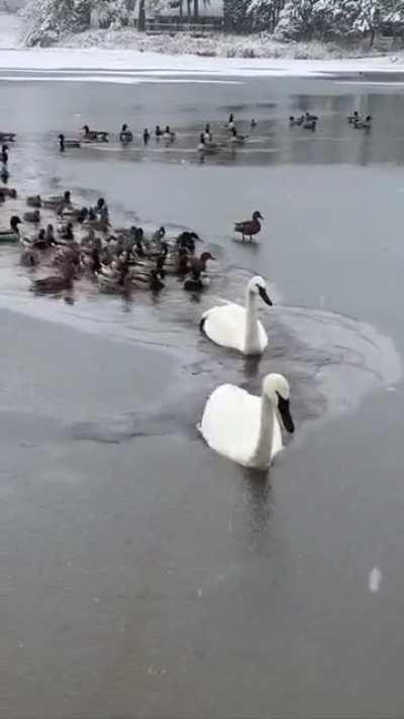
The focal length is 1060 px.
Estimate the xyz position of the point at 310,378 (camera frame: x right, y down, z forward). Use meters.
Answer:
(1.16, 0.21, 11.31)

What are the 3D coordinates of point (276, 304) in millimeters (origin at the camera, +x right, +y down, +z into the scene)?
(985, -723, 14008)

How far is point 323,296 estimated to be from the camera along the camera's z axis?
47.4ft

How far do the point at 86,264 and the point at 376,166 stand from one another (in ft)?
44.4

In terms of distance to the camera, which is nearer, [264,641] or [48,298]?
[264,641]

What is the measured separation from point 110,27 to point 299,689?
238 ft

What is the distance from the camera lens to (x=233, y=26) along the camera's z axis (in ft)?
246

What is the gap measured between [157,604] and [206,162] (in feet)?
70.2

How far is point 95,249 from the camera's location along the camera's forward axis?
15.5 m

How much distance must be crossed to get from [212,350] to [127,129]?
21.0m

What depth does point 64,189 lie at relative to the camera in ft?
73.9

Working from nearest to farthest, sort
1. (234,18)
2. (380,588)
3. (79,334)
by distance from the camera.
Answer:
(380,588)
(79,334)
(234,18)

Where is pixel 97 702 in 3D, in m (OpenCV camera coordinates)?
(-0.62, 2.04, 6.30)

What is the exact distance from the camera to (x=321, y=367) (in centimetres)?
1166

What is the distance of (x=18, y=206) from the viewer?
2019cm

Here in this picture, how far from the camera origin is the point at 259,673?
6590mm

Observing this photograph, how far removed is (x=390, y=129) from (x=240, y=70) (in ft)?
91.0

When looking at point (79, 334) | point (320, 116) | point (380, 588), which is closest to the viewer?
point (380, 588)

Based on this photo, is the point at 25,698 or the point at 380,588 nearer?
the point at 25,698

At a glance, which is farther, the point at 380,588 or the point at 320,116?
the point at 320,116

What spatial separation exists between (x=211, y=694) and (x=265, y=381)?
3341 millimetres

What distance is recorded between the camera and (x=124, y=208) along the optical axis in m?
20.6

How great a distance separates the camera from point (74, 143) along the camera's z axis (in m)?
28.8
